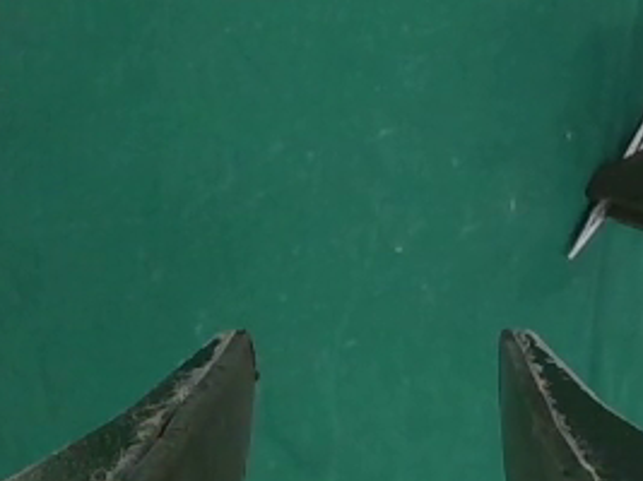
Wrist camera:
depth from camera for the surface at (533, 369)
(Unit: m) No need to be exact.
0.12
What's the z-distance of the surface at (87, 138) from the camera, in m? No need to be exact.
0.24
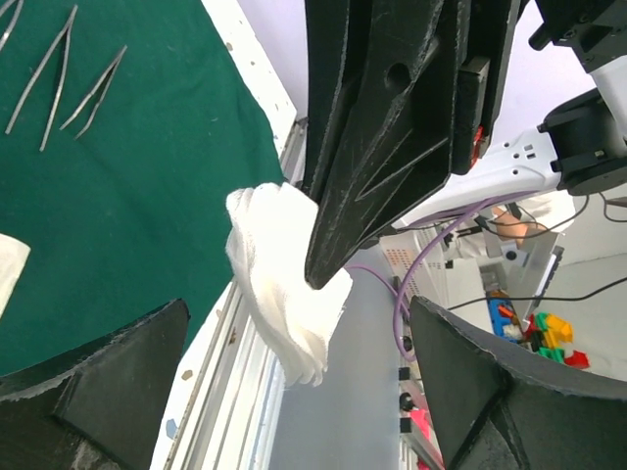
depth from camera for the surface at (149, 367)
(Unit: m) No need to be exact.
0.11
What's the z-distance of the surface at (181, 186) from the camera, in m? No need to be exact.
0.37
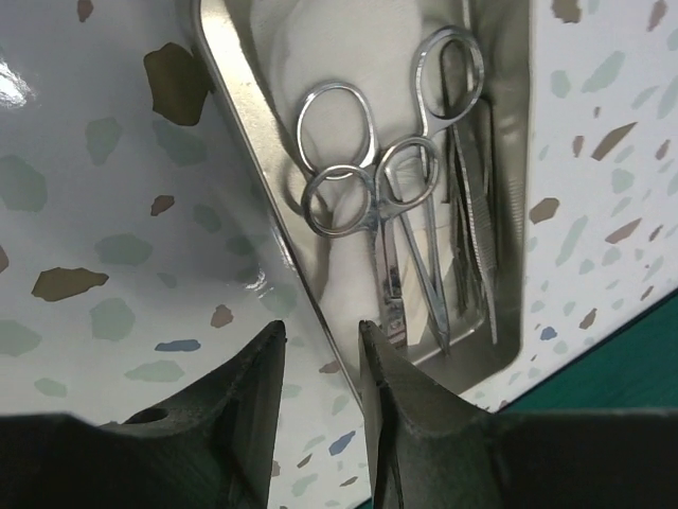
depth from camera for the surface at (298, 209)
(Unit: m) No need to be exact.
0.14
What's the z-distance of the surface at (163, 207) from the camera, in m? No need to be exact.
0.13
